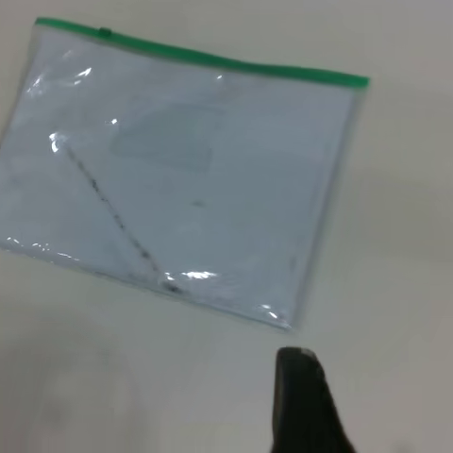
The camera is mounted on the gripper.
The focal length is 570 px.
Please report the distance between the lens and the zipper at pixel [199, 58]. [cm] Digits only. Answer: 53.4
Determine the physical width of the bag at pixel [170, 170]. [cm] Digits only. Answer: 30.5
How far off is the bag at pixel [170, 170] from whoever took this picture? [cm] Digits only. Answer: 49.7
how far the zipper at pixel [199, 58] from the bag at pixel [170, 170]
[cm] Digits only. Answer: 11.6
